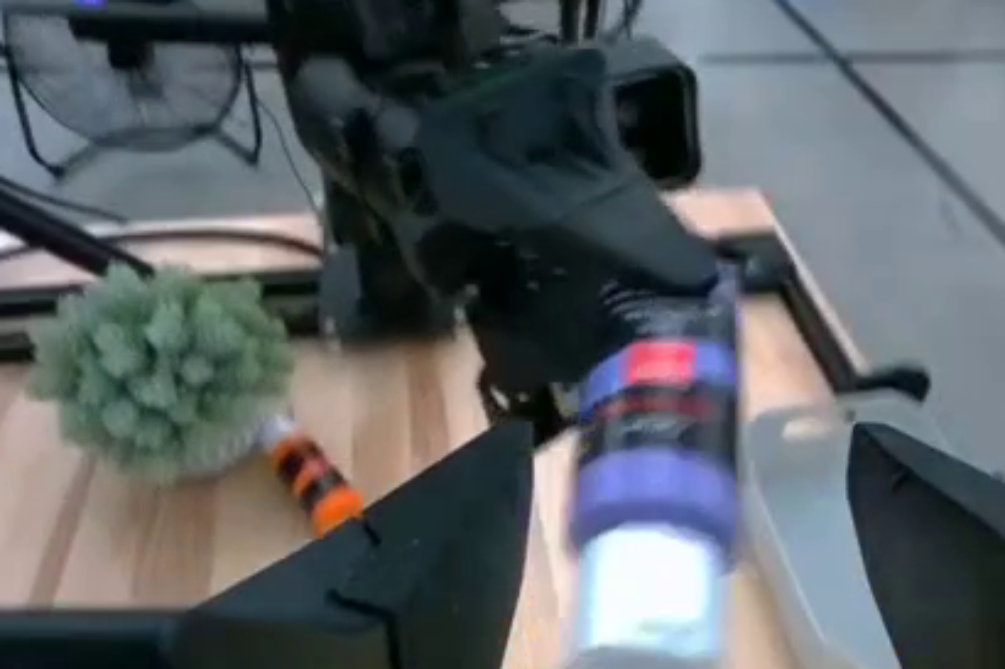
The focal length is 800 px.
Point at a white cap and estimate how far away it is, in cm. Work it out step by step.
Position in the image: (653, 569)
Edges: (577, 610), (723, 624)
Apparent span = sqrt((723 - 577)^2 + (624 - 610)^2) = 147 px
Physical span: about 2.5 cm
Depth = focal length * physical span / apparent span = 800 * 2.5 / 147 = 13.6 cm
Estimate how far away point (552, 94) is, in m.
0.21
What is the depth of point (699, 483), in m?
0.14
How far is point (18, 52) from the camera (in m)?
2.06
